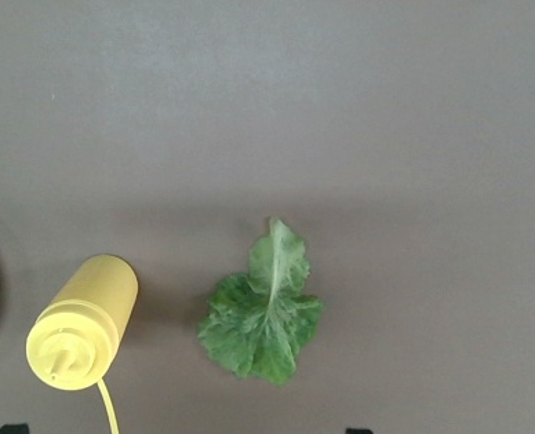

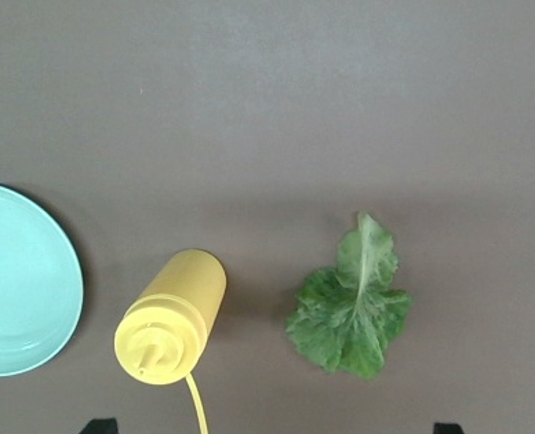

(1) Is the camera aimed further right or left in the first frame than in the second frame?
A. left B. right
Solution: B
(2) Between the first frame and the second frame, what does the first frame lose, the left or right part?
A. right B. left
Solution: B
